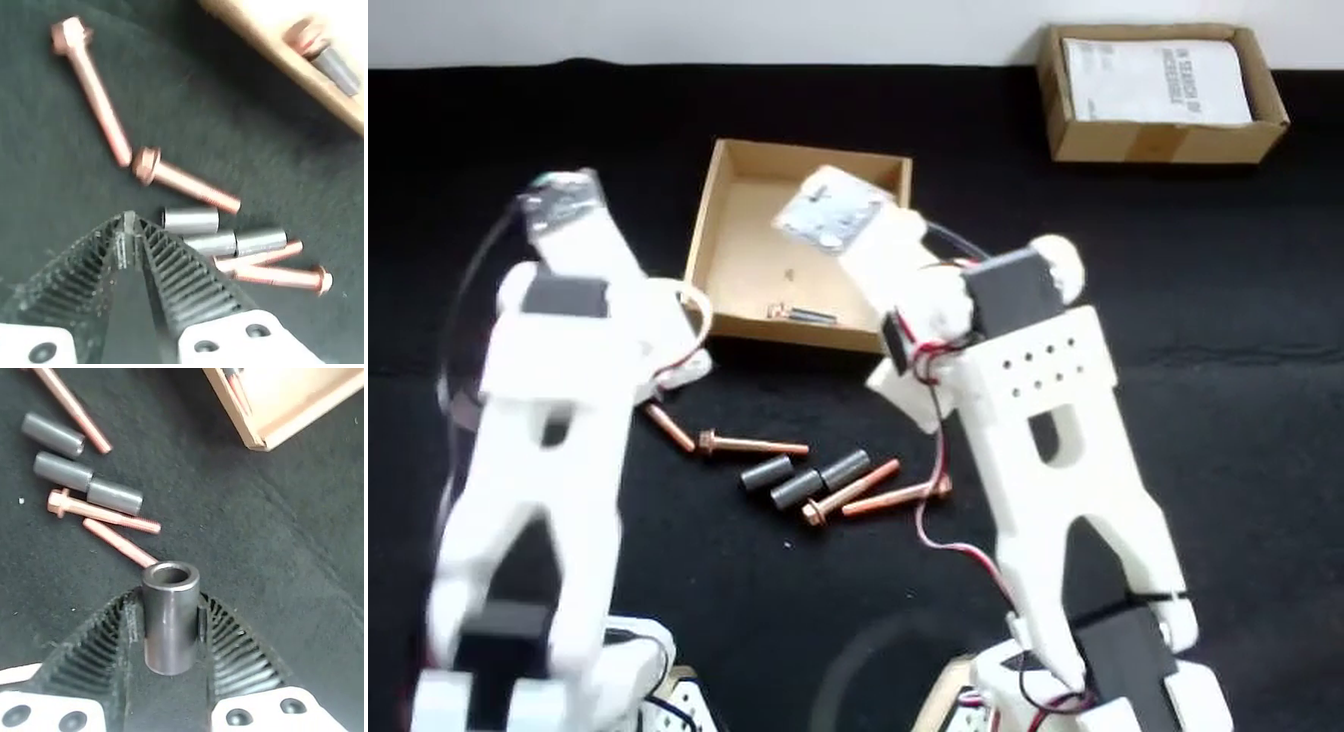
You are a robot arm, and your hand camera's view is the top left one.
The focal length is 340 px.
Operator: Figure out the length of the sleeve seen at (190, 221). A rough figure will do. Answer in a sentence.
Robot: At its longest, the sleeve seen at (190, 221) measures roughly 0.03 m.
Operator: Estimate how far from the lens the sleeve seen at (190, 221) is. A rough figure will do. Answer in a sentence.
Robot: The range from the camera to the sleeve seen at (190, 221) is 0.20 m.
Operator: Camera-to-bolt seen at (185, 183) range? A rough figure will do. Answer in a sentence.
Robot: The camera is separated from the bolt seen at (185, 183) by 0.19 m.
